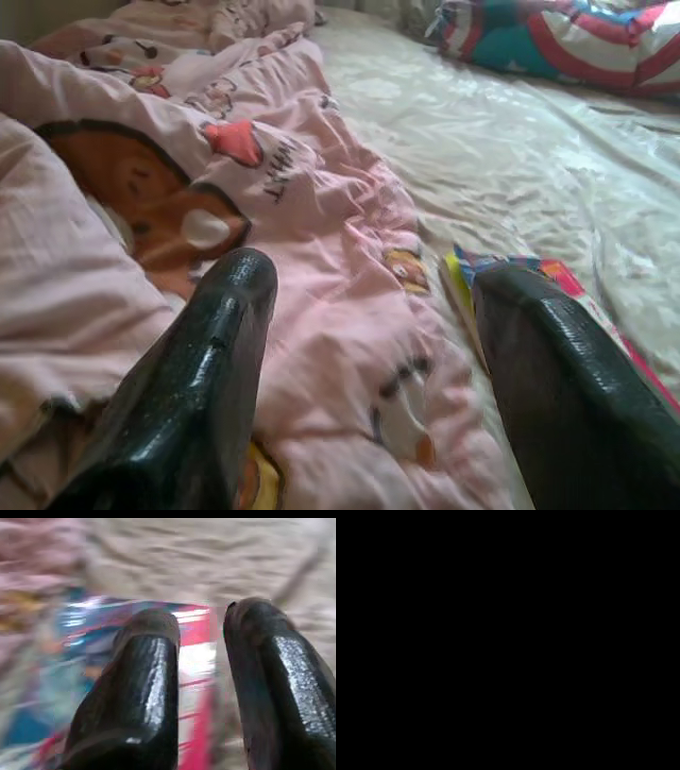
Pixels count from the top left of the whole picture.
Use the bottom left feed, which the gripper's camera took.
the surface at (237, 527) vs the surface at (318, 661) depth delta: 466 millimeters.
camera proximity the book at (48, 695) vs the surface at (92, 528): The book at (48, 695).
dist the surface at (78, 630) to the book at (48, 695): 77 millimeters.
